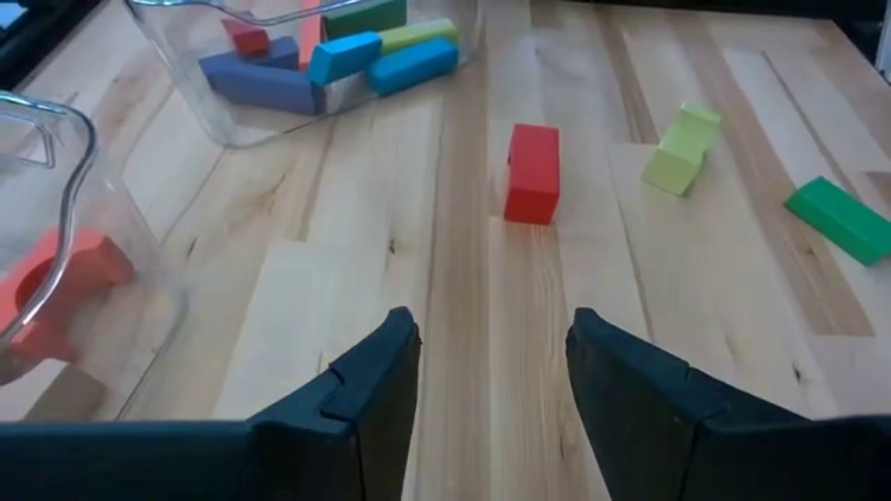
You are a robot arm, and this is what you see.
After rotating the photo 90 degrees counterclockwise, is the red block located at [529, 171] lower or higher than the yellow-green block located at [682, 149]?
Lower
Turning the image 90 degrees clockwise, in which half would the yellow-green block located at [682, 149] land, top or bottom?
Bottom
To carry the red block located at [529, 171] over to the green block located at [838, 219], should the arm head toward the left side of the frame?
No
